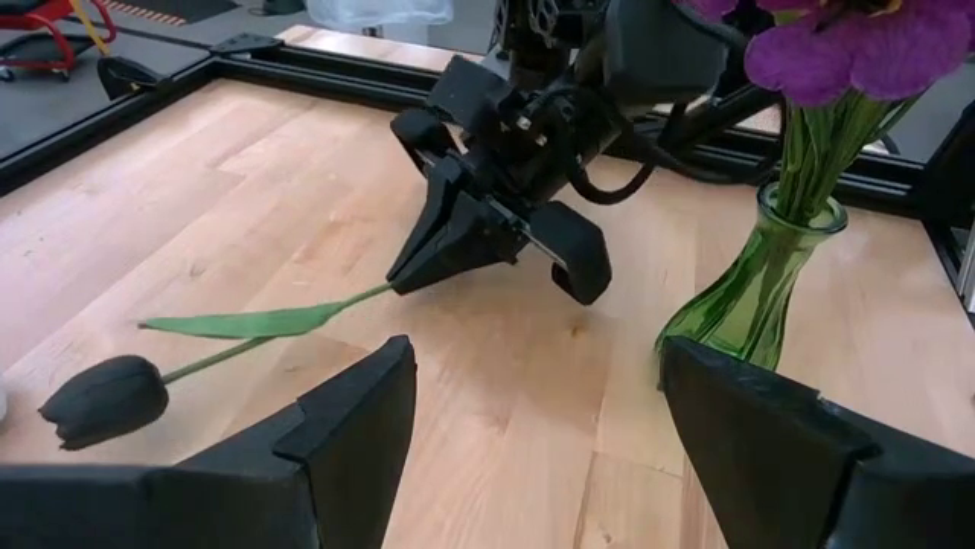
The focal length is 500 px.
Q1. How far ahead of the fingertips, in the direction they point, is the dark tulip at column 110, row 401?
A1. 9.5 centimetres.

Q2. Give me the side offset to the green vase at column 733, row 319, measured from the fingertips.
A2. Right by 11.1 centimetres.

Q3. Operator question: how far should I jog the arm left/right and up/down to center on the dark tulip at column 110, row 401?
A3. Left by 18.6 centimetres; down by 7.5 centimetres.

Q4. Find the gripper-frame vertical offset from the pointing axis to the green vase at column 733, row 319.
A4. Down by 4.8 centimetres.

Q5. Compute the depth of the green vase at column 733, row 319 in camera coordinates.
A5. 24.8 centimetres.

